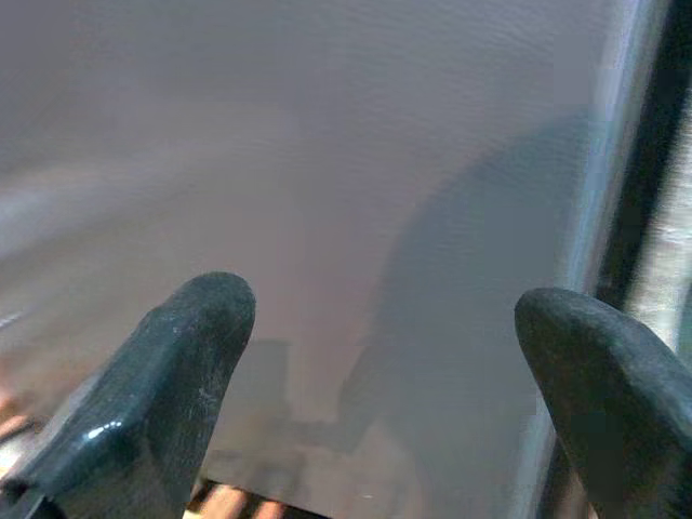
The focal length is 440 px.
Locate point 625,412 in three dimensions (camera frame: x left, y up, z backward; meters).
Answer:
(-0.040, -0.023, -0.065)

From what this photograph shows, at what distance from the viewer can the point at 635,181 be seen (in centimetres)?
16.7

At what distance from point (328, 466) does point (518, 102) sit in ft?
0.793

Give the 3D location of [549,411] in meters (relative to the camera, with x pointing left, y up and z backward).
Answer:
(-0.040, -0.030, -0.088)

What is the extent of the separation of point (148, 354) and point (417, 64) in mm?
149

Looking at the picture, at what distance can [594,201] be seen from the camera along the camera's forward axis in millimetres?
173

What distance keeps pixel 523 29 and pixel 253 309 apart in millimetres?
135

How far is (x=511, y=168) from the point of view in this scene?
176 millimetres

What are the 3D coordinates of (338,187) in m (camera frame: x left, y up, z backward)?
(0.005, 0.032, -0.201)

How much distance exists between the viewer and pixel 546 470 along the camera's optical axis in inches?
9.09

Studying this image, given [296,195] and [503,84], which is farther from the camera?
[296,195]

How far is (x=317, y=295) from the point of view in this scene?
23.0 centimetres

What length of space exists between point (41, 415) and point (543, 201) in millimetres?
427

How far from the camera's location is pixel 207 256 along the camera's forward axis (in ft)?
0.794

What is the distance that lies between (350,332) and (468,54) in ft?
0.463

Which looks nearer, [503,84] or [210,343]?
[210,343]

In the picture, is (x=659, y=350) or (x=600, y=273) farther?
(x=600, y=273)

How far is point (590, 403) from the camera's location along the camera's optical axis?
74 millimetres

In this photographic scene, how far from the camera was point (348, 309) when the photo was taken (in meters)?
0.228

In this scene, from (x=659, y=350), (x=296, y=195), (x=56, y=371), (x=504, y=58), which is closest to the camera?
(x=659, y=350)

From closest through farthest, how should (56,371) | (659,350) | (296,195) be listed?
(659,350) < (296,195) < (56,371)

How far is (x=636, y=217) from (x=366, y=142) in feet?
0.366

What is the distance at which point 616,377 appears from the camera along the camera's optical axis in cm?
6.7
